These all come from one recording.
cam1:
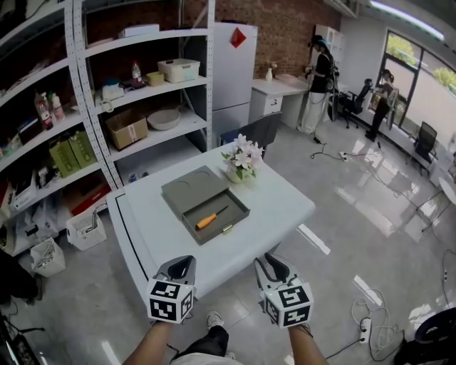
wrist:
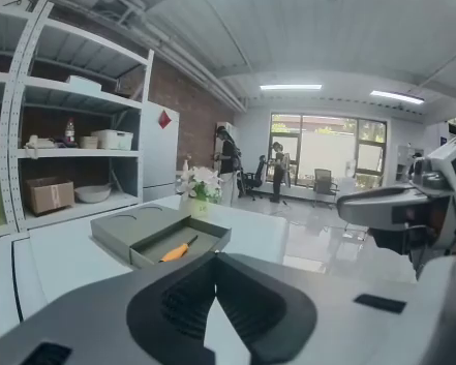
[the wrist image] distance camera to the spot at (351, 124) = 369 centimeters
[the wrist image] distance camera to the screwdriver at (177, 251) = 32 centimeters
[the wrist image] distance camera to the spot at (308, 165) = 433 centimeters
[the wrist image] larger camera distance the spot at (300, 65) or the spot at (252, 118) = the spot at (252, 118)
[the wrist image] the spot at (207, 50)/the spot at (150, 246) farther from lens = the spot at (207, 50)
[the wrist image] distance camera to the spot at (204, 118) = 325 centimeters
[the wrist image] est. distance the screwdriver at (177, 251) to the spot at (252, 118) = 493 centimeters
